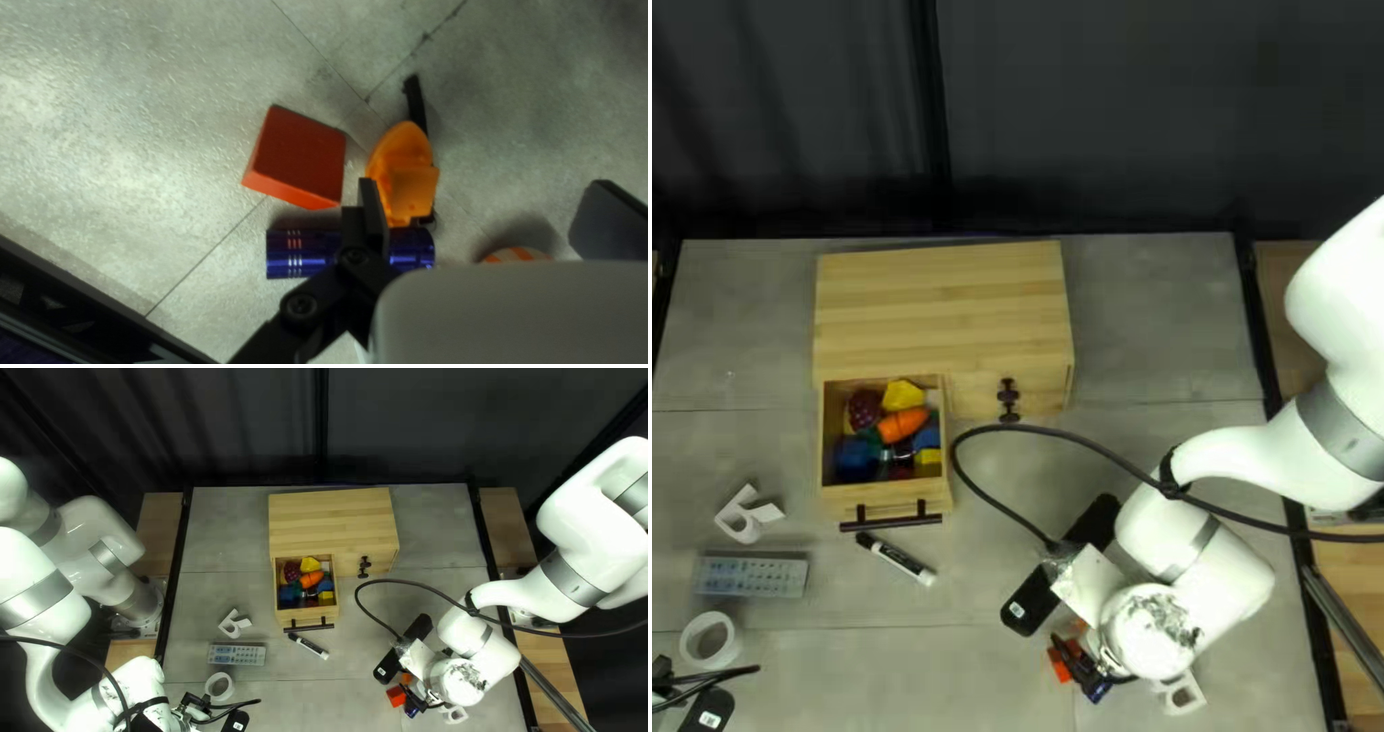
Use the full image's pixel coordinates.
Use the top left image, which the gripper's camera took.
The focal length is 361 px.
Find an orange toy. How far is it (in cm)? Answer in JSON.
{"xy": [405, 179], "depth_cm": 15.1}
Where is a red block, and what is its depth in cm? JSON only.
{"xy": [294, 155], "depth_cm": 15.5}
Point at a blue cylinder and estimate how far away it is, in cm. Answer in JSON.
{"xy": [301, 256], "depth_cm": 17.5}
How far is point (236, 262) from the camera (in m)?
0.20
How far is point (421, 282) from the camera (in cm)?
7.8
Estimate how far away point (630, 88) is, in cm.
19.3
